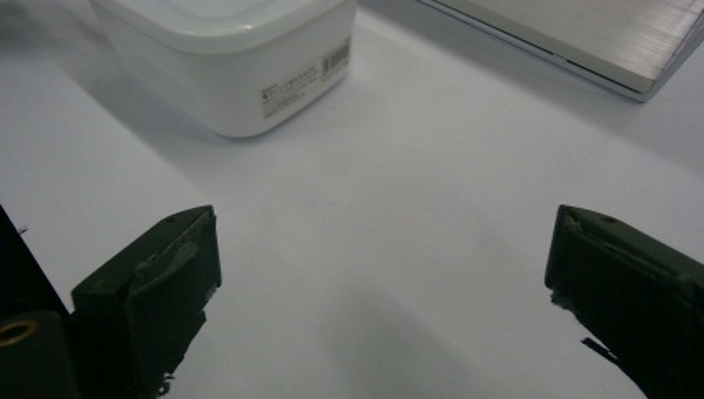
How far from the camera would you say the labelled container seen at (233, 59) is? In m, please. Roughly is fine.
0.15 metres

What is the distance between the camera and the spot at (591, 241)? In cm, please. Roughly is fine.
8 centimetres

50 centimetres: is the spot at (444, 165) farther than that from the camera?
no

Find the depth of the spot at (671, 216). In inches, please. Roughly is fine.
7 inches

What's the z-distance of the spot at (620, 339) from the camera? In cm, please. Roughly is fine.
7 centimetres

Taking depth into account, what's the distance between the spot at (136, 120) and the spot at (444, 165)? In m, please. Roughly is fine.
0.17 metres

